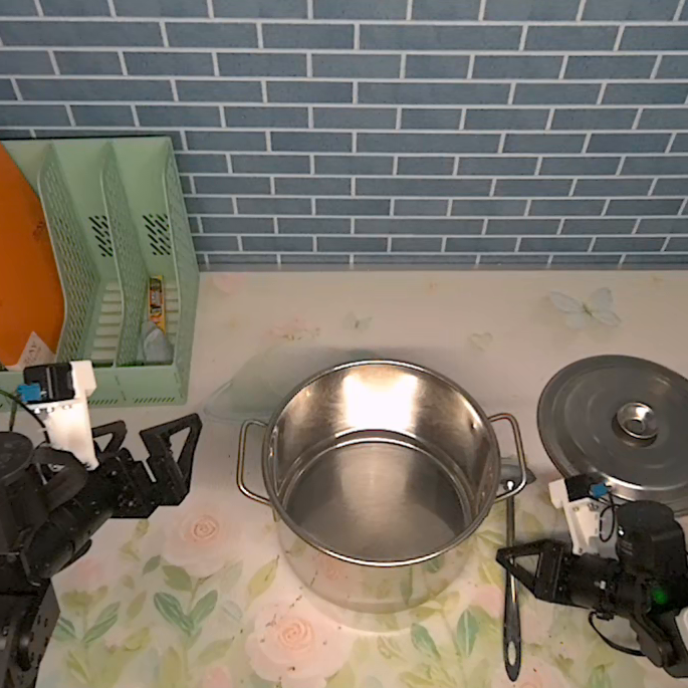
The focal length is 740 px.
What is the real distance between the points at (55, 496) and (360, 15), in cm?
68.0
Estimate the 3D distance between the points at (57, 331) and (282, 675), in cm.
55.0
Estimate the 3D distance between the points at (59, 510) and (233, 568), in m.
0.372
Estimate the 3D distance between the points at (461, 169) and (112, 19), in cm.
52.2
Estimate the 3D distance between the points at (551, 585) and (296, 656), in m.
0.298
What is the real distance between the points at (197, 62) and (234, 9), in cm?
9.3
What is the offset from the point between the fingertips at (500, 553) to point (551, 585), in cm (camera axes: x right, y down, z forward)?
3.4, 0.2, -10.5
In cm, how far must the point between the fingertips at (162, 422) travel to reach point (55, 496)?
14.2
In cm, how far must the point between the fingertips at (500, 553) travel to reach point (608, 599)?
14.6
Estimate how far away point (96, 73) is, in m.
0.995
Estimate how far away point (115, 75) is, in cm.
99.7
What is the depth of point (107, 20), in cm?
93.4
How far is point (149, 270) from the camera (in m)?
1.188
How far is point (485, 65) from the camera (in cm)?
98.2
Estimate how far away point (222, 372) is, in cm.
109.7
